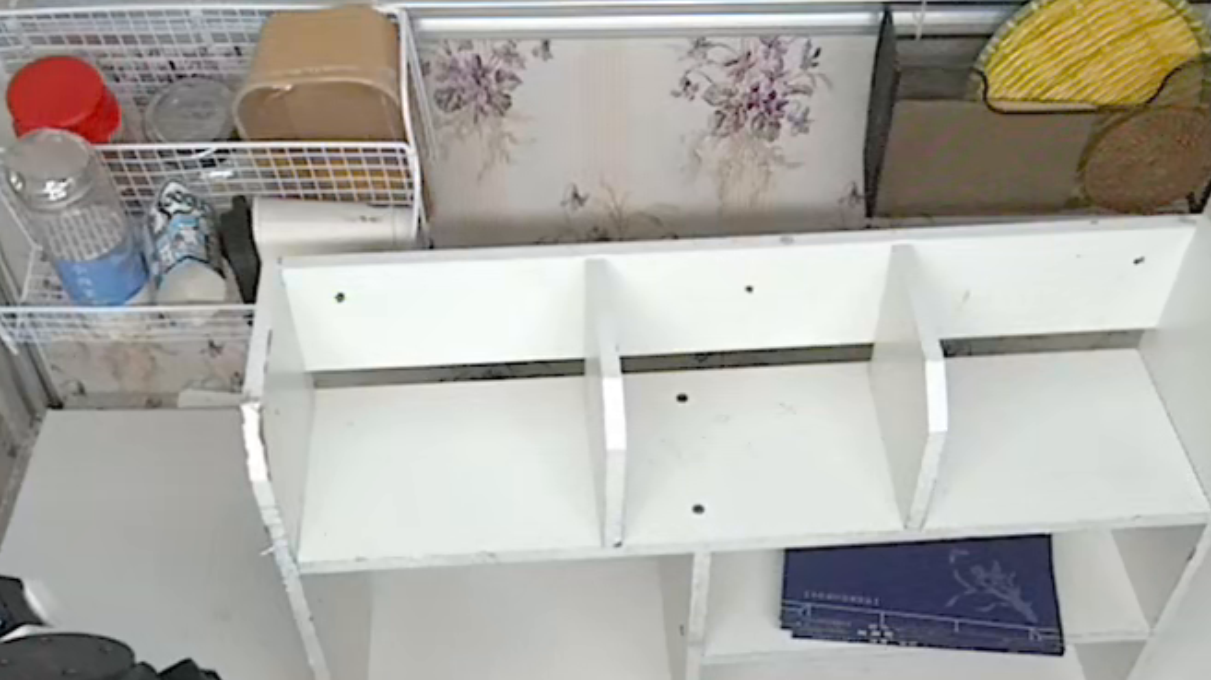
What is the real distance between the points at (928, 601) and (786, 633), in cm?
9.7
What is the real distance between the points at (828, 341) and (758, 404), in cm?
6.1
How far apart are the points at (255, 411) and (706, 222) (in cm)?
52.2
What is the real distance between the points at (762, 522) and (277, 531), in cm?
28.5
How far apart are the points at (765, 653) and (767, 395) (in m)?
0.177
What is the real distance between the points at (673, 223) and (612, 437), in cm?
45.5
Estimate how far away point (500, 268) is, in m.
0.816
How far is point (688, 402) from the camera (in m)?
0.886
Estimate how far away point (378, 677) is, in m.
1.046
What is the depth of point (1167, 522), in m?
0.834
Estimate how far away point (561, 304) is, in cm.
81.1
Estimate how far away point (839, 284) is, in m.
0.838
